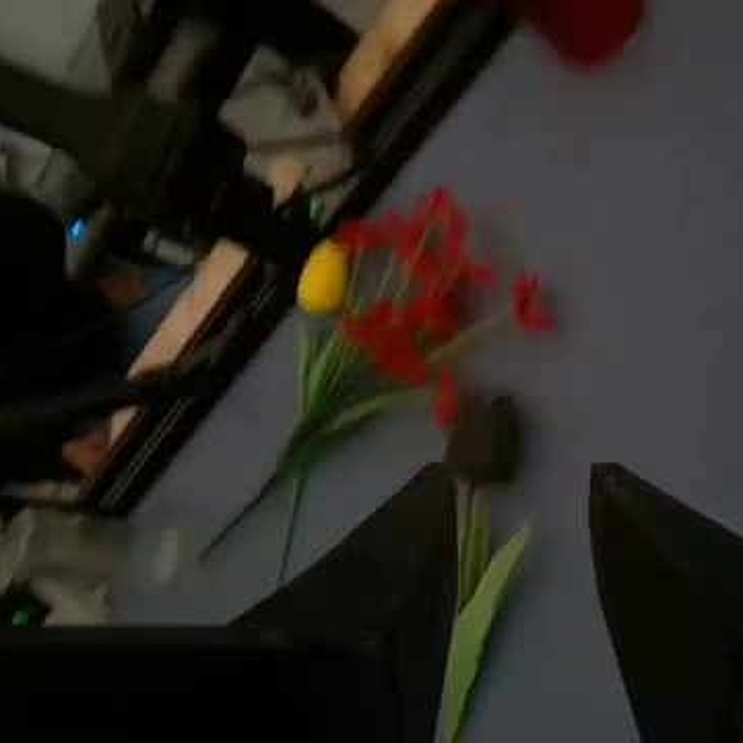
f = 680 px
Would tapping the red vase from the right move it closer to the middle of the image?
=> yes
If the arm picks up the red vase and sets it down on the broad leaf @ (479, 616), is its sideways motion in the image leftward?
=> yes
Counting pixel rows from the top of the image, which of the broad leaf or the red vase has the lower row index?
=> the red vase
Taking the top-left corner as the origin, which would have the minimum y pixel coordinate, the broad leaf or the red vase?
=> the red vase
